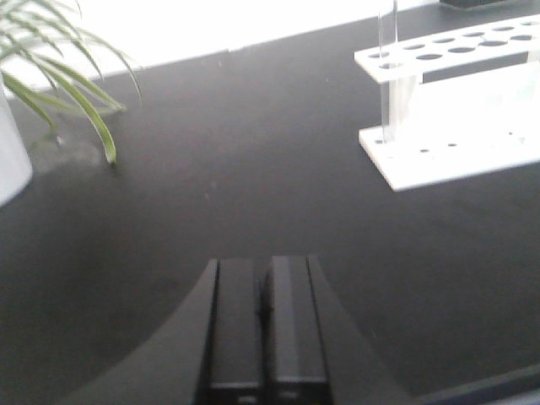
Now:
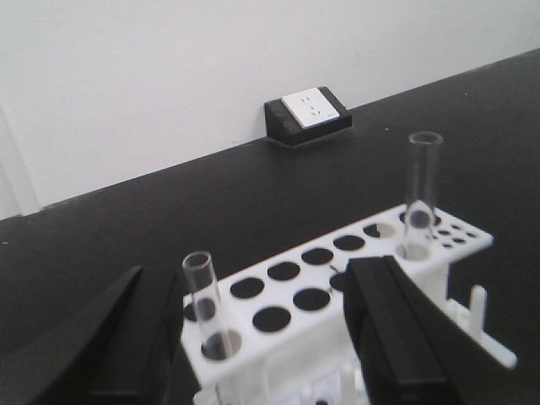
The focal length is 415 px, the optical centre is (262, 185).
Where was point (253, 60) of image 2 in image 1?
out of view
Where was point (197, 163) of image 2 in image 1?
[367, 20]
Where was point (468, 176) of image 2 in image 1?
out of view
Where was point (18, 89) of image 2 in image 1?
out of view
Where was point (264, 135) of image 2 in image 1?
[437, 1]
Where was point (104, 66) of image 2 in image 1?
out of view
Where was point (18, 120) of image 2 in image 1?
out of view
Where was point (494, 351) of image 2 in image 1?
out of view
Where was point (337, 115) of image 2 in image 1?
out of view
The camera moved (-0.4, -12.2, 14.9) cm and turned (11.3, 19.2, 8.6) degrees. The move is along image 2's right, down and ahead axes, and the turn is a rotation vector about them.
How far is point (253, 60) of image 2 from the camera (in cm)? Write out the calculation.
Match in image 1: out of view, so can't triangulate
Depth by eye ≈ 76.4 cm
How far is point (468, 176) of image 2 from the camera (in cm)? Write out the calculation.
Match in image 1: out of view, so can't triangulate
Depth by eye ≈ 58.1 cm
